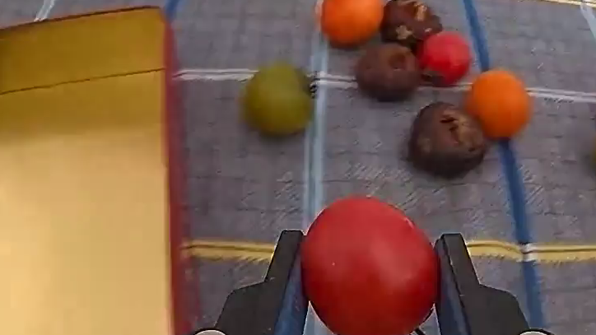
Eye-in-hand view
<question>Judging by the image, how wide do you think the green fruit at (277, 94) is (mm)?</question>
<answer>~34 mm.</answer>
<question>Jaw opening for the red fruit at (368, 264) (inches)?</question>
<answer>~1.3 in.</answer>
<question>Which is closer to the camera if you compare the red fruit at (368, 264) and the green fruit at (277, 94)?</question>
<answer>The red fruit.</answer>
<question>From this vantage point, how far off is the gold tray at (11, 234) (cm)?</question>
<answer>~19.7 cm.</answer>
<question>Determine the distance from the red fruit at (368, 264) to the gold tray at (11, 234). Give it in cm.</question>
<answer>~20.0 cm.</answer>
